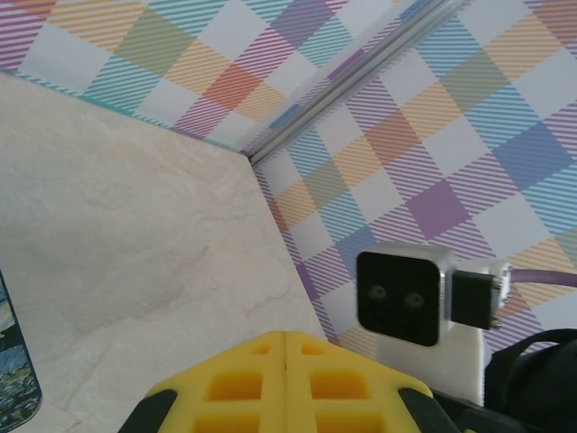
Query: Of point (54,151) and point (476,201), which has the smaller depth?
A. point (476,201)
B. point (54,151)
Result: B
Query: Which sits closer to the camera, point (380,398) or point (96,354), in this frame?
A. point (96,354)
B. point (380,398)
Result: B
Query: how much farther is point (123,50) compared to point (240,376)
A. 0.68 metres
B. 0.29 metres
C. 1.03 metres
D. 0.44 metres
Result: D
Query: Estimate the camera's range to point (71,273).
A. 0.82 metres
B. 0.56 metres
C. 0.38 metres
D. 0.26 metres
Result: C
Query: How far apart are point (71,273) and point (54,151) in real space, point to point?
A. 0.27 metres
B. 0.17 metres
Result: B
